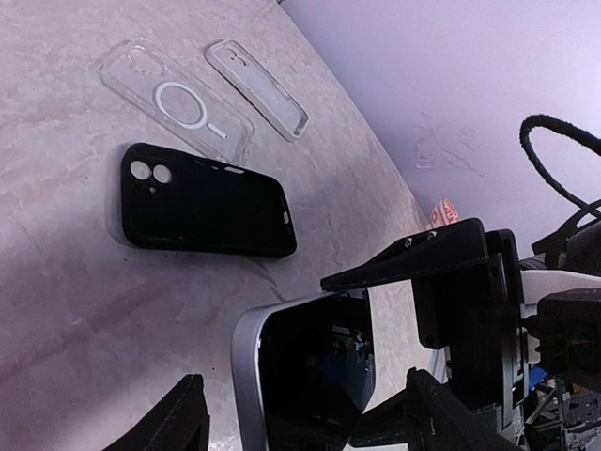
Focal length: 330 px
Could you check which is nearer to the camera, the point at (355, 431) or the point at (394, 98)? Answer in a sentence. -> In the comparison between the point at (355, 431) and the point at (394, 98), the closer to the camera is the point at (355, 431).
Checking: how far is the point at (439, 133) from the point at (222, 363) in centimetres? Answer in a sentence. -> Measured in 3D, the distance from the point at (439, 133) to the point at (222, 363) is 65.1 centimeters.
Which sits closer to the camera, the point at (245, 381) or the point at (439, 133), in this frame? Answer in a sentence. -> The point at (245, 381) and the point at (439, 133) differ in depth, and the closer of them is the point at (245, 381).
Which has the larger depth value, the point at (498, 57) or the point at (476, 404)? Answer in a sentence. -> Between the point at (498, 57) and the point at (476, 404), the more distant from the lens is the point at (498, 57).
The point at (476, 404) and the point at (245, 381): distance in centimetres? Answer in a sentence. -> Measured point to point, the point at (476, 404) and the point at (245, 381) are 13.5 centimeters apart.
Is the point at (222, 363) less than 12 centimeters away from where the picture was taken? -> Nope
